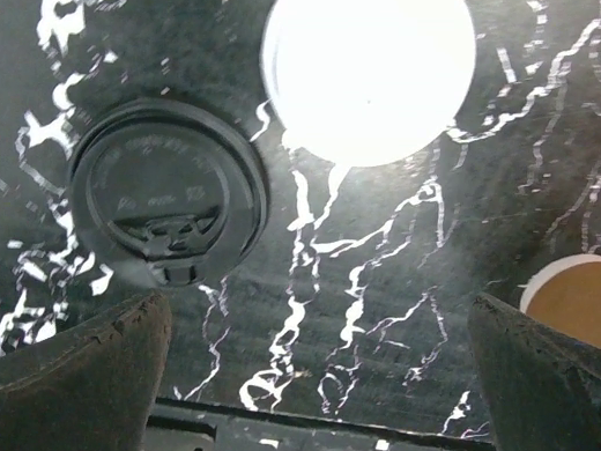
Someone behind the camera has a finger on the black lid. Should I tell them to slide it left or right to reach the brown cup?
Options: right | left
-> right
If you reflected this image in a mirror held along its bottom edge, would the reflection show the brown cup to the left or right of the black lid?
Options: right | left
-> right
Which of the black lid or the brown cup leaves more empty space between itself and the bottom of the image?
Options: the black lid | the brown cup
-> the black lid
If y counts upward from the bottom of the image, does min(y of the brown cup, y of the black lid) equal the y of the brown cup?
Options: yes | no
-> yes
